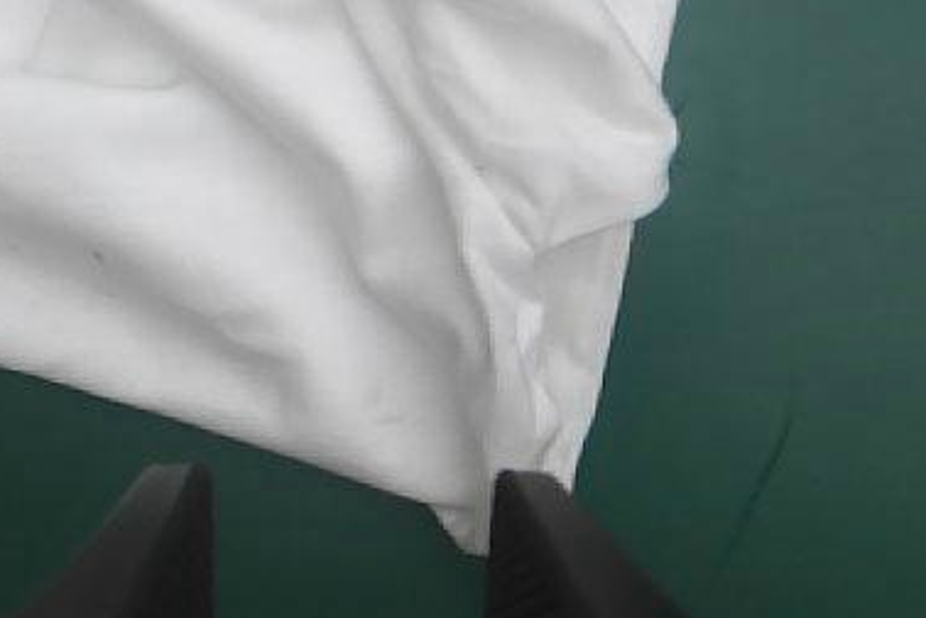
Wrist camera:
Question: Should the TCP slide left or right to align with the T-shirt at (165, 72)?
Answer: left

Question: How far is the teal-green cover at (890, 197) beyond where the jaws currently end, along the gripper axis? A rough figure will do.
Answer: ~5 inches

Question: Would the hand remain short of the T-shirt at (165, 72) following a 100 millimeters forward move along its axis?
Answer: yes

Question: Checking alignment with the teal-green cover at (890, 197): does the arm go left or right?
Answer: right

